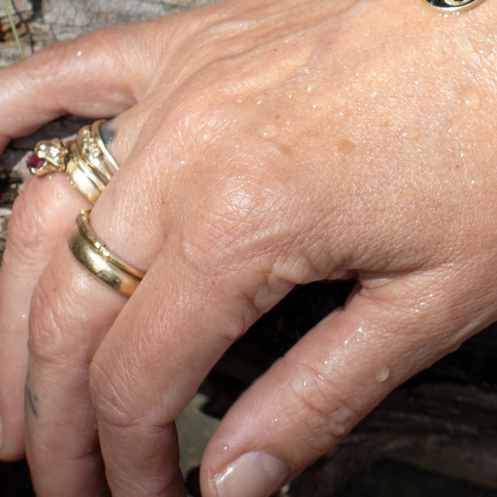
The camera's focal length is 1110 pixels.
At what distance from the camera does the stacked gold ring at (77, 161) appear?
The stacked gold ring at (77, 161) sits about 248 millimetres away.
